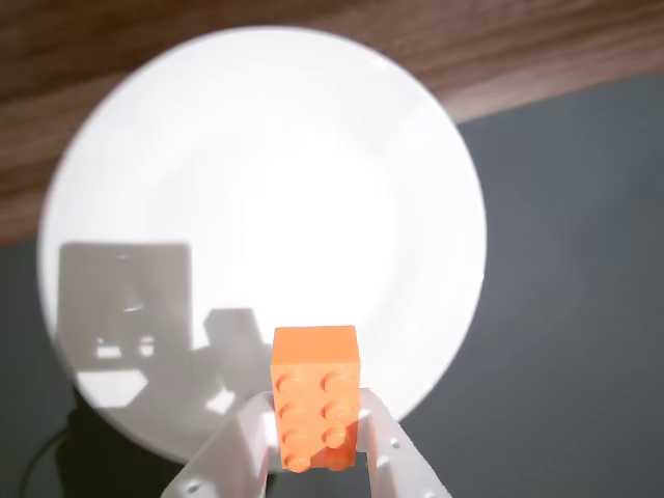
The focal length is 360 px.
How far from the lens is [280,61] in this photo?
0.480 ft

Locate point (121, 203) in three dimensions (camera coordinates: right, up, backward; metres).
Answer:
(-0.074, 0.028, -0.148)

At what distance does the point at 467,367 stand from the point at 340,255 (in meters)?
0.078

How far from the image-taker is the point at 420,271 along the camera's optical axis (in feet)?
0.478

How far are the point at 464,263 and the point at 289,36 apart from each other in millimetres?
113

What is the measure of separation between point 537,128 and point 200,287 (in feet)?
0.582

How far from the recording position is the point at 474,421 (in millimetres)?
160

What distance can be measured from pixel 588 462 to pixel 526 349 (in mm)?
53

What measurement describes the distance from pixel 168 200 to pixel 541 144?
0.177 metres

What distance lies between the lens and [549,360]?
6.38 inches

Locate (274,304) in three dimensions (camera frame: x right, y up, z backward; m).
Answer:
(-0.012, -0.014, -0.155)

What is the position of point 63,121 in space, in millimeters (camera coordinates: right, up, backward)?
(-102, 64, -153)

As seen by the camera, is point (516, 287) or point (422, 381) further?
point (516, 287)

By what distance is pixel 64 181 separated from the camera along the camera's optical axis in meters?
0.141

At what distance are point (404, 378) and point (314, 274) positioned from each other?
5.4 centimetres

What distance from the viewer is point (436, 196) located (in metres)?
0.150

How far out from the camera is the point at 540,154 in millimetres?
175

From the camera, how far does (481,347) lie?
0.166 m

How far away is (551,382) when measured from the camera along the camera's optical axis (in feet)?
0.526
